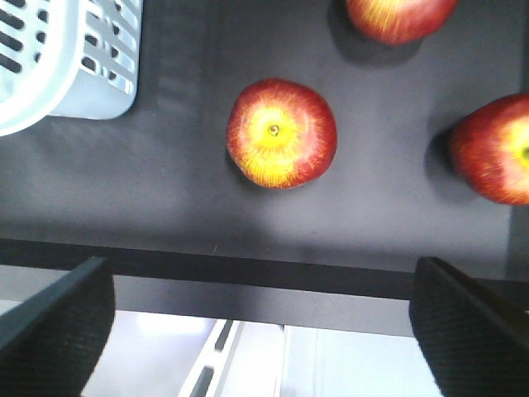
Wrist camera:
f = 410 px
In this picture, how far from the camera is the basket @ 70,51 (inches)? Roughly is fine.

8 in

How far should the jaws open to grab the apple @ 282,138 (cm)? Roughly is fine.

7 cm

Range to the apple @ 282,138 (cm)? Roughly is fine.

25 cm

